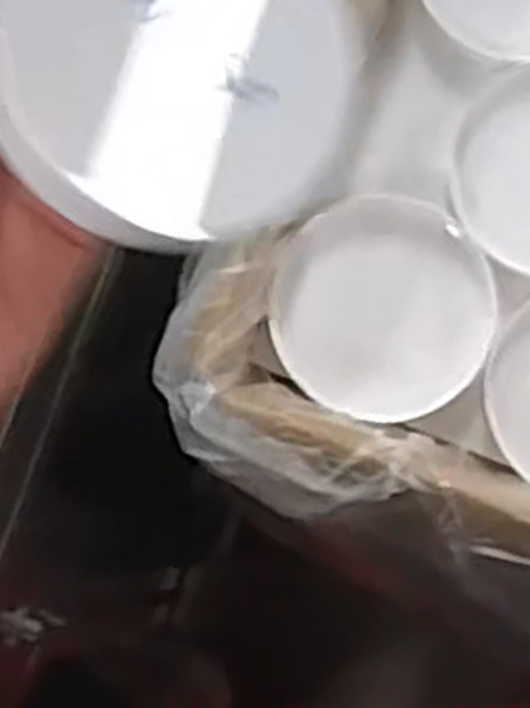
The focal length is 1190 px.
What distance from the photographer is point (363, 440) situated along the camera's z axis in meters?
0.38

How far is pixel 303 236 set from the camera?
420 mm

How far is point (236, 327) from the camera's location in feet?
1.29

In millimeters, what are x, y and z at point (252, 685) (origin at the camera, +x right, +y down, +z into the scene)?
(-9, 285, 1062)

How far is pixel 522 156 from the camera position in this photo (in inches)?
16.46

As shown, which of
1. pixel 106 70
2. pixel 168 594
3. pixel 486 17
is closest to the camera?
pixel 106 70

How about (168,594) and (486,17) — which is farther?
(168,594)

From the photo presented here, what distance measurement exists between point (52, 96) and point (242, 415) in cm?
17.8

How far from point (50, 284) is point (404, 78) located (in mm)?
205

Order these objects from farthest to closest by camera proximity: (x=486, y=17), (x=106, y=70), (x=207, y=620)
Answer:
(x=207, y=620)
(x=486, y=17)
(x=106, y=70)

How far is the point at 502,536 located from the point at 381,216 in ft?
0.40

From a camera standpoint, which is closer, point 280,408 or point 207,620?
point 280,408

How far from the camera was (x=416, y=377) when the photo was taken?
0.42m

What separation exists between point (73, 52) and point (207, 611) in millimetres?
871

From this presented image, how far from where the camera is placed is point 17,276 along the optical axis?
0.898 ft

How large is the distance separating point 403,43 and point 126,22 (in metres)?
0.22

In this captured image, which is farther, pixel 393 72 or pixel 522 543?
pixel 393 72

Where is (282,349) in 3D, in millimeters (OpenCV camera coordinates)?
(6, -2, 416)

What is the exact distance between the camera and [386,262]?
1.399 ft

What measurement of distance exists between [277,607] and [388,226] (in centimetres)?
68.2

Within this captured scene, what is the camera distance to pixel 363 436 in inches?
15.22

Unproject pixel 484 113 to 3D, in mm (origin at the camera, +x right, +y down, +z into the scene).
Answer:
(78, -86, 418)

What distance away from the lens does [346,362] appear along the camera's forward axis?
42.3 centimetres
